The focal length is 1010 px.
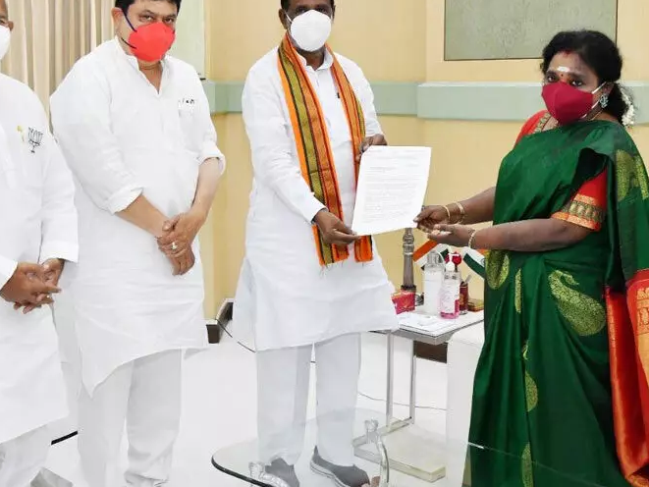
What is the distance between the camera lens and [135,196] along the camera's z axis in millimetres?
2668

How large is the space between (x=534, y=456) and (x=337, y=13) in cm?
303

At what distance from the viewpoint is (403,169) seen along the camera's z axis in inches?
113

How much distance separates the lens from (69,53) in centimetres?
481

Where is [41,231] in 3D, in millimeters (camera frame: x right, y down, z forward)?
(-687, -30, 2484)

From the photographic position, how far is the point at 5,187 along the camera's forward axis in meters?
2.31

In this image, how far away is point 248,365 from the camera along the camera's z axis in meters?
4.74

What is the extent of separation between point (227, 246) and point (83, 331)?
8.60 ft

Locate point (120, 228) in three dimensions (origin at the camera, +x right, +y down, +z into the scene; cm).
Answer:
(-55, -4, 272)

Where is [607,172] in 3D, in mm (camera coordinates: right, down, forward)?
(667, -168, 2363)

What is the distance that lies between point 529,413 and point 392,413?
151 cm

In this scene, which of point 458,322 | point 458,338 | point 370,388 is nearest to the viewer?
point 458,338

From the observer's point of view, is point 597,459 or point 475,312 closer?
point 597,459

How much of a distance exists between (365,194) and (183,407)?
1687 mm

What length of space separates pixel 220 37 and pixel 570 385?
331 cm

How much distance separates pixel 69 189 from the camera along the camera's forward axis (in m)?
2.53

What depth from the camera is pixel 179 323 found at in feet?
9.28

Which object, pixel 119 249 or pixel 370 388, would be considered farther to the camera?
pixel 370 388

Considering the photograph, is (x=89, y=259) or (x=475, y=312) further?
(x=475, y=312)

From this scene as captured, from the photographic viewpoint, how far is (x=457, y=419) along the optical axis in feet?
9.74

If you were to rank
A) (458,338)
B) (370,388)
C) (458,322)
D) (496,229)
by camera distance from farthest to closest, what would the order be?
(370,388) > (458,322) > (458,338) > (496,229)

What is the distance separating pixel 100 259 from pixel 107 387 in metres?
0.35

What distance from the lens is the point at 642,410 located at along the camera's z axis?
7.87 ft
